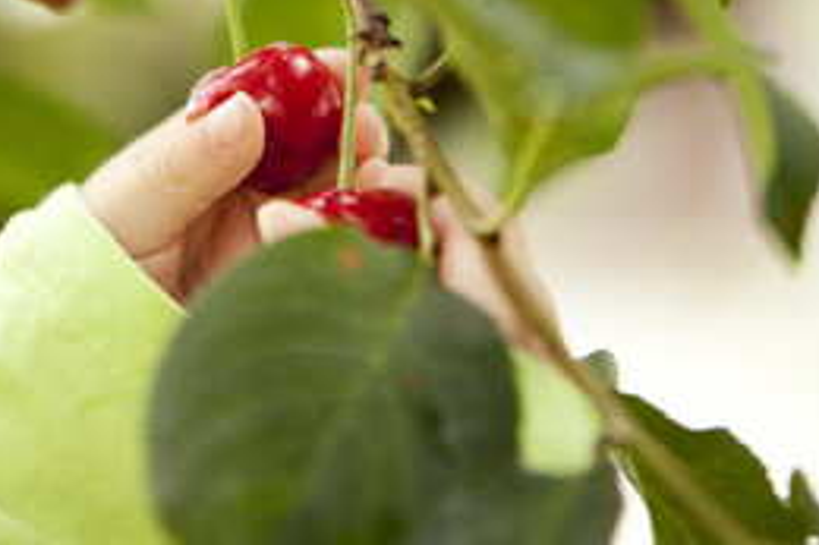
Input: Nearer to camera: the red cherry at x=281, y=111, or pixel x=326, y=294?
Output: pixel x=326, y=294
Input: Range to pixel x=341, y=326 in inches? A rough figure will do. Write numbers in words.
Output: nine inches
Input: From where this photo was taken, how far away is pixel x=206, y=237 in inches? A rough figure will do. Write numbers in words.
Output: thirteen inches
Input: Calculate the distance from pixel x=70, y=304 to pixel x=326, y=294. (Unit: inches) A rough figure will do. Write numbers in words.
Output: three inches
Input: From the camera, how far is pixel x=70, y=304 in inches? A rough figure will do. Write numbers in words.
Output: twelve inches
